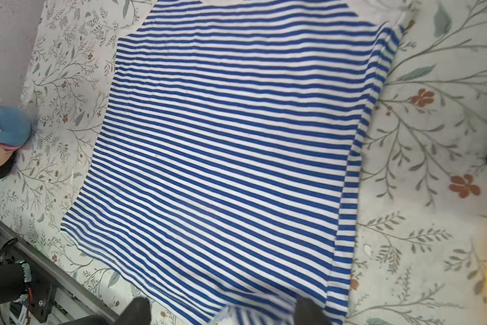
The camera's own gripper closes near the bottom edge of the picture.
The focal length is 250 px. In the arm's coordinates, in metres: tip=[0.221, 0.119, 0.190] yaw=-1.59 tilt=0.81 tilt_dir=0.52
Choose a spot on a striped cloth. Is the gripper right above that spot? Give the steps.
Striped cloth: at (214, 207)
Where the gripper would land: (309, 262)
Offset right in the picture ≈ -0.111 m
Offset up in the picture ≈ 0.054 m
Picture right, in the arm's axes = (cos(yaw), sin(yaw)) = (cos(-1.59), sin(-1.59)) = (-0.019, -1.000)
Picture up, in the arm's axes = (-sin(yaw), cos(yaw)) = (1.000, -0.019)
Move = offset right × picture right + offset up × picture up = -0.111 × (-0.019, -1.000) + 0.054 × (1.000, -0.019) = (0.056, 0.110) m
Target = tip + move = (0.221, 0.119) + (0.056, 0.110) = (0.277, 0.229) m
Length of the move = √(0.056² + 0.110²) = 0.123 m
Lined up (within 0.02 m)? 0.123 ≥ 0.02, so no
